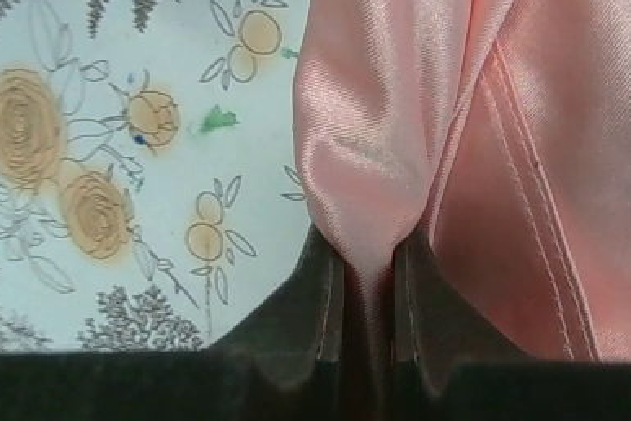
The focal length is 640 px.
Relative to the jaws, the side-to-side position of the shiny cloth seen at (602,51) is 5 cm to the right.
